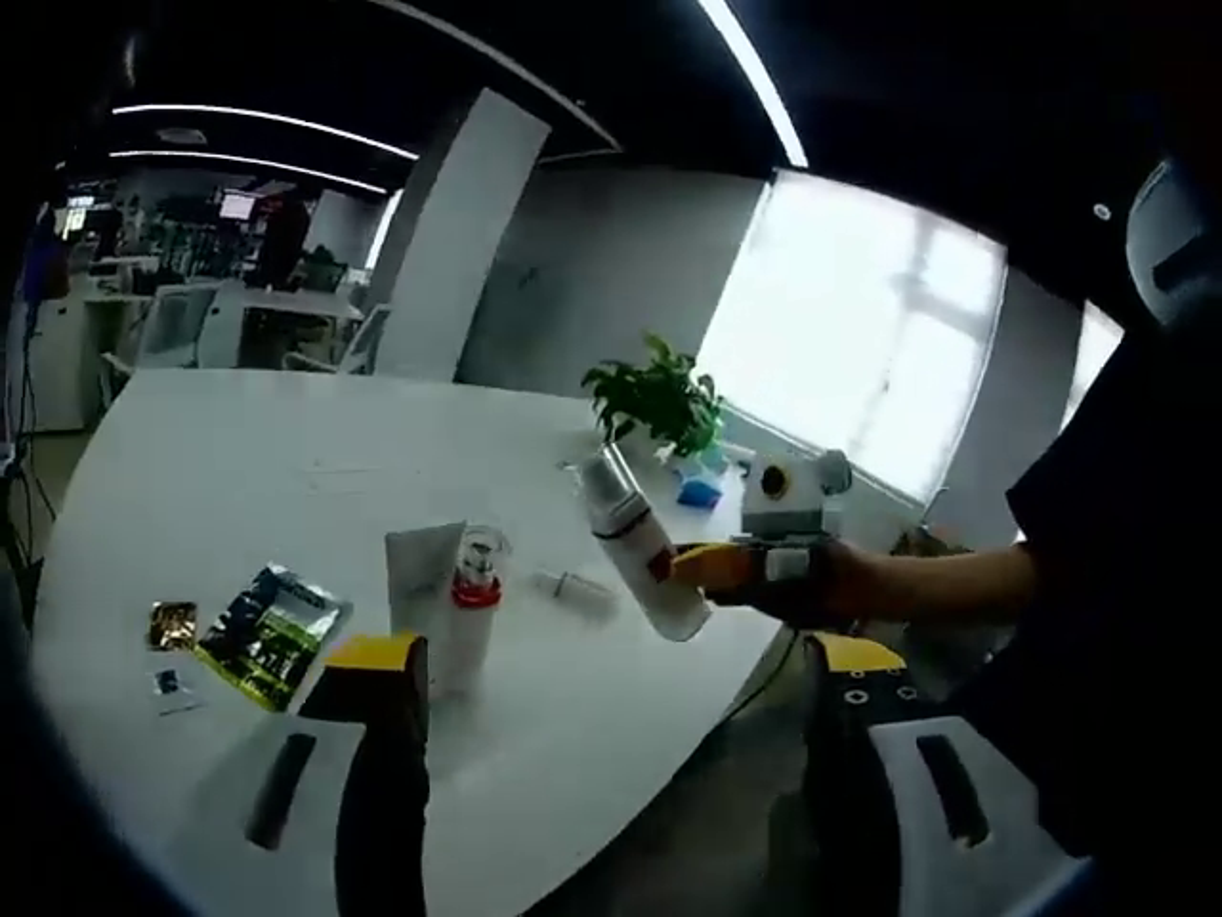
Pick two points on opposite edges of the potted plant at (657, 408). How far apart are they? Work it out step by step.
Physical size ≈ 31.6 cm
Endpoints: (629, 363), (686, 455)
Apparent size = sqrt((686 - 629)^2 + (455 - 363)^2) = 108 px
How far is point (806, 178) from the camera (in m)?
2.101
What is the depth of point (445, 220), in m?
2.396
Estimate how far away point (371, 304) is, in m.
2.617
